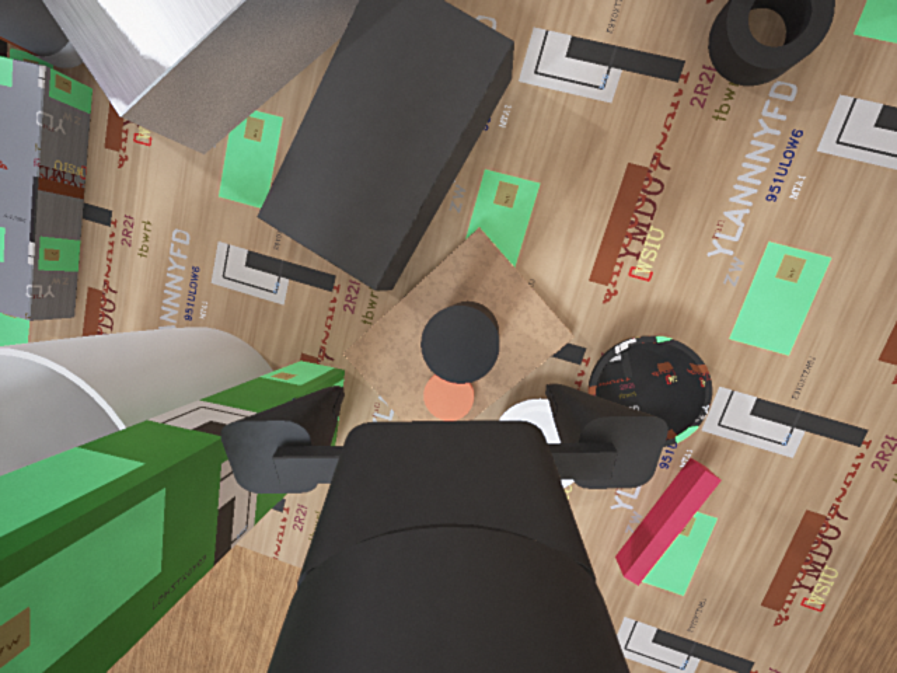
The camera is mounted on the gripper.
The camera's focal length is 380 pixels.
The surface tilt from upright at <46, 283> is 0 deg.
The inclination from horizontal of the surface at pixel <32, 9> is 90 deg.
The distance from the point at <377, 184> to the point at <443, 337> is 4 inches.
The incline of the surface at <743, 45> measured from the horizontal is 0 deg.
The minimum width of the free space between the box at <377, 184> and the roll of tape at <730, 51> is 5 inches.
